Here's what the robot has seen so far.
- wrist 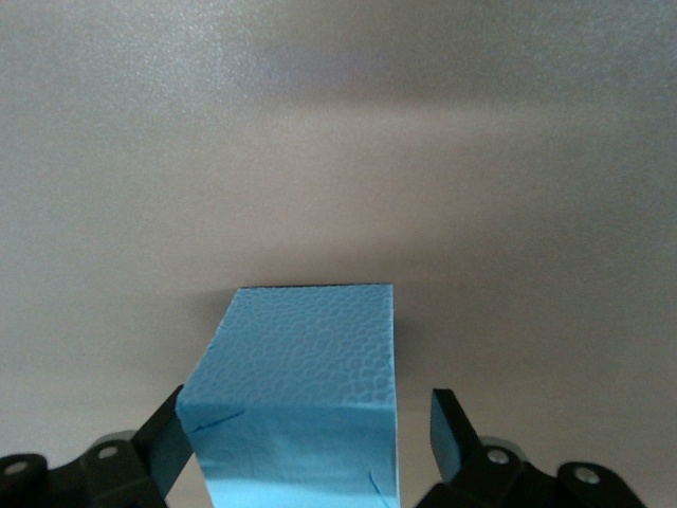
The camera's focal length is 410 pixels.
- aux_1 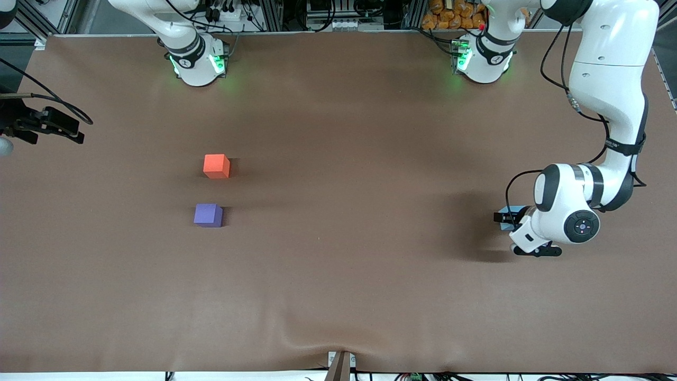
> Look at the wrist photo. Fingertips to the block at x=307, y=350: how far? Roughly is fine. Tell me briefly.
6 cm in a straight line.
